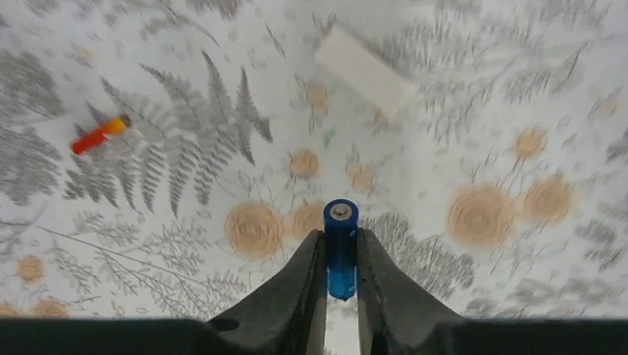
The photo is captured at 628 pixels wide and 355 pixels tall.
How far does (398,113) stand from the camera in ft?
0.913

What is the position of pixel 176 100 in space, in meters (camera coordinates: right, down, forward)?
(-0.088, -0.050, 0.302)

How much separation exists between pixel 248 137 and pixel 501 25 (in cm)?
16.8

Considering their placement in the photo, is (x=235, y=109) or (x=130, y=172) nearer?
(x=235, y=109)

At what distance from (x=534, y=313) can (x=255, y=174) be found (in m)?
0.202

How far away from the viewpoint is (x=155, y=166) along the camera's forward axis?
0.313 metres

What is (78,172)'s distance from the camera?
0.323m

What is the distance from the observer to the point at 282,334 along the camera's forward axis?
69 millimetres

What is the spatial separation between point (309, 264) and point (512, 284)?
0.727ft

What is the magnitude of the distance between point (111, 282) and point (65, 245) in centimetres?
4.2

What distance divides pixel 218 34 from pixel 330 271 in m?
0.200

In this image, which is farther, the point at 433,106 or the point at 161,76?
the point at 161,76

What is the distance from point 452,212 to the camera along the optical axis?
282 millimetres

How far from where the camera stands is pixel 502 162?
0.272 meters

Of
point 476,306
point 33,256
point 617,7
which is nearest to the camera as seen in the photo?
point 617,7

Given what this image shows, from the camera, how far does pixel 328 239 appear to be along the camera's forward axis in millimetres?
133

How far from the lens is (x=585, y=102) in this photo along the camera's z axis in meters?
0.258

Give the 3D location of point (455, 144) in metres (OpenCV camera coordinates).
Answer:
(0.087, -0.020, 0.275)

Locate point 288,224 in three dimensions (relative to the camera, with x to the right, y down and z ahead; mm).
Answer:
(-17, 31, 303)

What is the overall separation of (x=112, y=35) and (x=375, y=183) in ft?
0.638

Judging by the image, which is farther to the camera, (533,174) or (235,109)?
(235,109)

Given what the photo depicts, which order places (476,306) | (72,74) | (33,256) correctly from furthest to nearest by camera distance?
(33,256)
(72,74)
(476,306)

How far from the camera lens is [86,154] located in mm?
320
